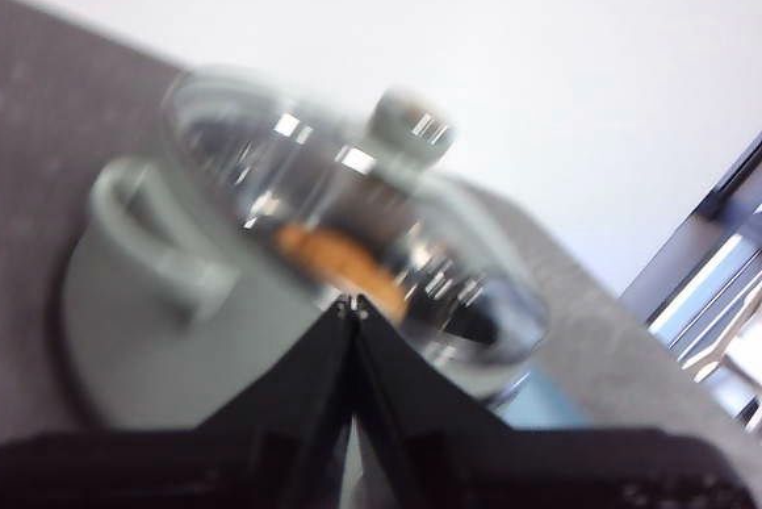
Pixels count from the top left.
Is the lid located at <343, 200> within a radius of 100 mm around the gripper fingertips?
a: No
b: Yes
a
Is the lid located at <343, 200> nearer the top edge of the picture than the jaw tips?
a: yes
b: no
a
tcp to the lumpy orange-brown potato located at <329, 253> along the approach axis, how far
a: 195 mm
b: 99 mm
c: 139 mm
a
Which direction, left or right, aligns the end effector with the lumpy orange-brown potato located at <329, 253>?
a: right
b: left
b
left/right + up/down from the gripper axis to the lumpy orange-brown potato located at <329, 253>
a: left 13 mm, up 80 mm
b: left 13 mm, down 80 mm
b
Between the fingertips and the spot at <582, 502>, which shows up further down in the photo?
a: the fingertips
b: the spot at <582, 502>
b
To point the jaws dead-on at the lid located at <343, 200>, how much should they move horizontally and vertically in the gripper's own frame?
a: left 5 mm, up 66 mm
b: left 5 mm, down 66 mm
b
